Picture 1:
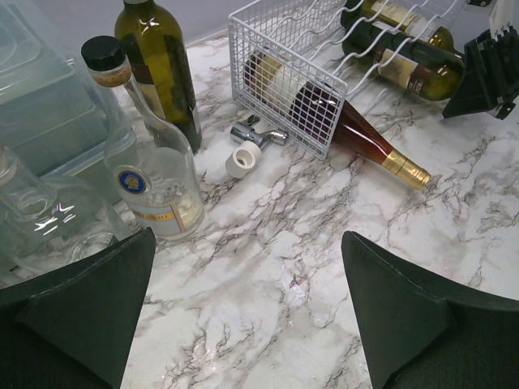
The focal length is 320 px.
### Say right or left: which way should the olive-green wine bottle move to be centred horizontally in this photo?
Right

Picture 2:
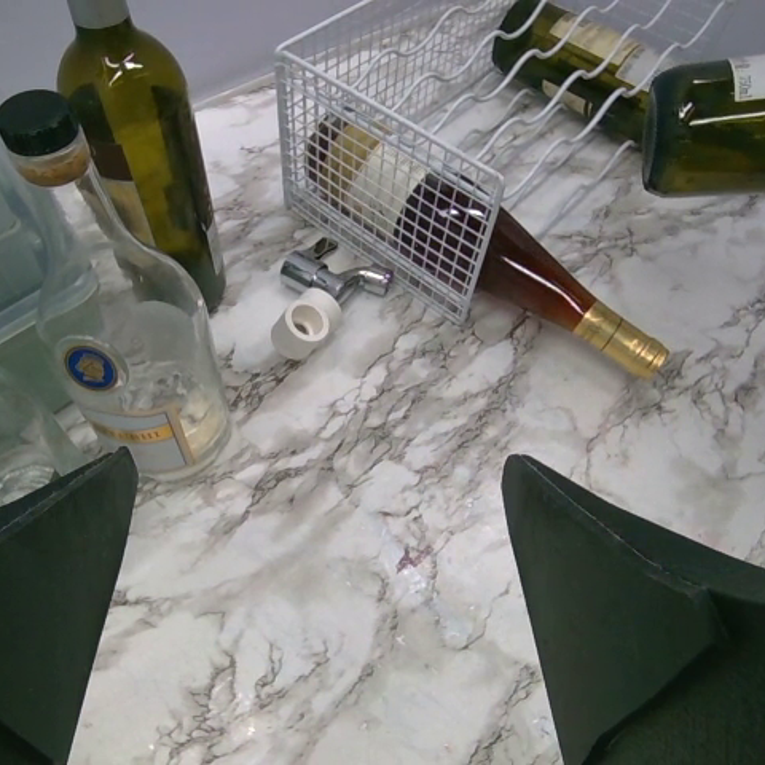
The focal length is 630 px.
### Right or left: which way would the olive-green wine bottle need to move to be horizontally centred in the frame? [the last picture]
Right

